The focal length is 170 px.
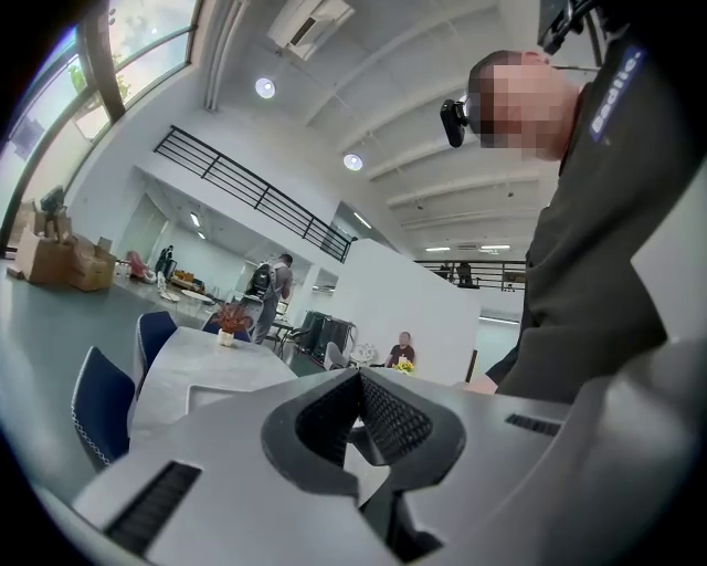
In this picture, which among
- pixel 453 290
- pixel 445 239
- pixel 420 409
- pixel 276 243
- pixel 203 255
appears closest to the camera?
pixel 420 409

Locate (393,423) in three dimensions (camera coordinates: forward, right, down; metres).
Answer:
(0.069, 0.019, 0.071)

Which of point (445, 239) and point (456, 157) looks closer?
point (456, 157)

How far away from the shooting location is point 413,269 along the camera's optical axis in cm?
338.7

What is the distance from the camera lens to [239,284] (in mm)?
5539

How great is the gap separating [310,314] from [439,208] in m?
5.471

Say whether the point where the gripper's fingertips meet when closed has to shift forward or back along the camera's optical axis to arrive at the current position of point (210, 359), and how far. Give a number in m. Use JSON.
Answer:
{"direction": "forward", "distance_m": 0.471}

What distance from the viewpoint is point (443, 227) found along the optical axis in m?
5.889

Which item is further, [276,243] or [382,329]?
[276,243]

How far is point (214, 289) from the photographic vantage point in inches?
203.78

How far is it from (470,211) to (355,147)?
14.166 feet

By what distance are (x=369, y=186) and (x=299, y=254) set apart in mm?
3711

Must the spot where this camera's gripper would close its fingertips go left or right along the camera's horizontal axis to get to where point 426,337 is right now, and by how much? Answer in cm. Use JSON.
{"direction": "right", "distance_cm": 123.7}

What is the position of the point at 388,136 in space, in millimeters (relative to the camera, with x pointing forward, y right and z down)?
(3763, 904, -4167)

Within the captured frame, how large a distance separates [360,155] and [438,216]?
345.5 cm

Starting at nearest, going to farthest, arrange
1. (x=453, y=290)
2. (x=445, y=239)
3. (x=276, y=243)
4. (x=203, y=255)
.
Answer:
1. (x=453, y=290)
2. (x=276, y=243)
3. (x=203, y=255)
4. (x=445, y=239)

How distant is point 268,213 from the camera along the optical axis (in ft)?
12.563

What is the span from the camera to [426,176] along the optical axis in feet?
14.696

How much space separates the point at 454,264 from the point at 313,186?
15.812 feet

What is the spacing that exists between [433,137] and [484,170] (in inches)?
66.58

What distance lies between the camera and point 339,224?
5.605 meters

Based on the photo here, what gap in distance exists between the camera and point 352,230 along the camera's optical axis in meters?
5.992

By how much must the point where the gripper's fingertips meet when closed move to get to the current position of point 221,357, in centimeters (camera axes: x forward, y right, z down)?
(54.1, -67.1, 31.0)

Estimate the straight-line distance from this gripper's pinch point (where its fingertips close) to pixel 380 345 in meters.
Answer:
3.421

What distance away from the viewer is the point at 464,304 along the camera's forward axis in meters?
2.528

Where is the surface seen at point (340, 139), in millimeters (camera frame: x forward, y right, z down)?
(4257, -483, -4517)

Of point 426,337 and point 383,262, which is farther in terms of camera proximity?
point 383,262
